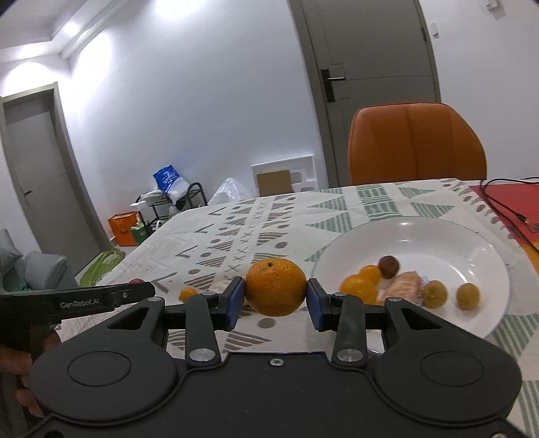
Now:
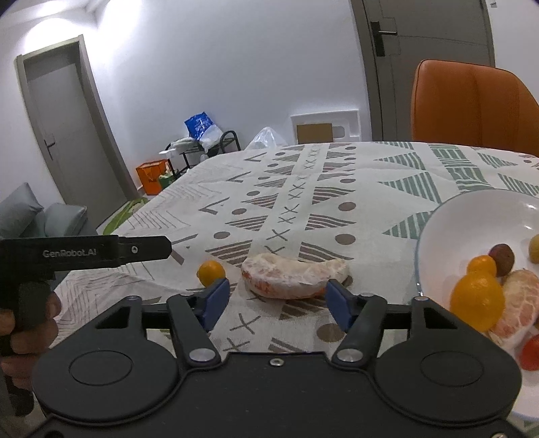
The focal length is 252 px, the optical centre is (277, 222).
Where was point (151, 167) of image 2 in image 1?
[122, 218]
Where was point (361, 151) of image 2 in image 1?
[299, 200]
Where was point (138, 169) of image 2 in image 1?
[110, 221]
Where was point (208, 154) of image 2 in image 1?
[176, 206]
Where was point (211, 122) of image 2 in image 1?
[177, 175]
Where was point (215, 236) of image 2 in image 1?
[189, 272]
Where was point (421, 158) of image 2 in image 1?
[346, 200]
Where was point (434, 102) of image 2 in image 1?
[368, 146]
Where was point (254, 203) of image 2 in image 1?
[216, 248]
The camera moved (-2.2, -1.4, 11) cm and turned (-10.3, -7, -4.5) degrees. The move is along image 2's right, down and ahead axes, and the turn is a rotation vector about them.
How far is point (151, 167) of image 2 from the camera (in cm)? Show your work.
Same point in image 1: (122, 218)
Lens distortion: too large to triangulate
Depth: about 216.3 cm
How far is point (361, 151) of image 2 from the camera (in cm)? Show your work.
Same point in image 1: (299, 200)
Lens distortion: too large to triangulate
Depth: about 38.0 cm
